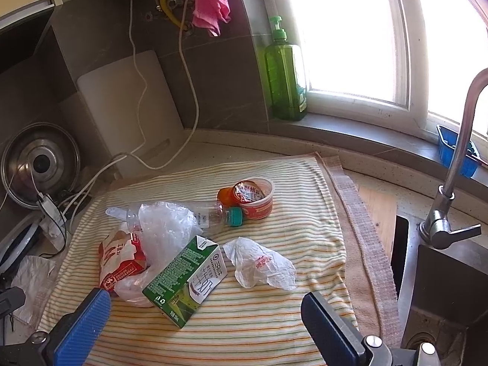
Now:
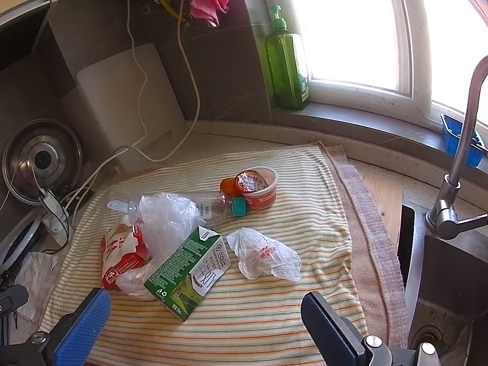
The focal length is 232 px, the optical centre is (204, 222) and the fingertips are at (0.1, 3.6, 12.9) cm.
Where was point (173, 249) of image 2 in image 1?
[171, 257]
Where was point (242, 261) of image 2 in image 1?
[238, 270]
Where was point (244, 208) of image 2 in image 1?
[241, 218]
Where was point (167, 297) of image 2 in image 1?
[165, 304]
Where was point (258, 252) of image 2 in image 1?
[254, 261]
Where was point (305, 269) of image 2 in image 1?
[300, 278]
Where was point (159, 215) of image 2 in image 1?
[158, 224]
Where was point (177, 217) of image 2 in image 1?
[175, 226]
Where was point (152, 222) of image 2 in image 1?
[150, 230]
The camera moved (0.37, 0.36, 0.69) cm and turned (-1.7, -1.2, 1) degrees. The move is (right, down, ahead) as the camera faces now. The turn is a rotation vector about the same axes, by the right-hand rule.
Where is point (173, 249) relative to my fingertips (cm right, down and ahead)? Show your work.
Same point in image 1: (171, 257)
Lens distortion: small
With the camera's turn undone = (171, 257) rotated by (1.7, 1.2, -1) degrees = (177, 250)
Shift in x = 177 − 173 = 4 px, too small to triangulate
Estimated depth ≈ 30.9 cm
Right of the camera = (x − centre x) × depth ÷ focal length = (173 − 204) × 30.9 ÷ 232 = -4.1 cm
Down from the camera = (y − centre y) × depth ÷ focal length = (249 − 222) × 30.9 ÷ 232 = 3.6 cm
From the fingertips = (right, down, depth) − fingertips = (-4.1, 3.6, 30.9) − (0.1, 3.6, 12.9) = (-4.2, 0.0, 18.0) cm
Between the fingers? no
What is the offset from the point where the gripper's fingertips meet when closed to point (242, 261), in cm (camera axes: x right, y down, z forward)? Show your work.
Same point in image 1: (238, 270)
Lens distortion: small
With the camera's turn undone = (238, 270) rotated by (1.7, 1.2, -1) degrees = (244, 262)
Shift in x = 244 − 242 = 2 px, too small to triangulate
Estimated depth ≈ 31.2 cm
Right of the camera = (x − centre x) × depth ÷ focal length = (242 − 204) × 31.2 ÷ 232 = 5.1 cm
Down from the camera = (y − centre y) × depth ÷ focal length = (261 − 222) × 31.2 ÷ 232 = 5.2 cm
From the fingertips = (right, down, depth) − fingertips = (5.1, 5.2, 31.2) − (0.1, 3.6, 12.9) = (5.0, 1.6, 18.3) cm
Between the fingers? no
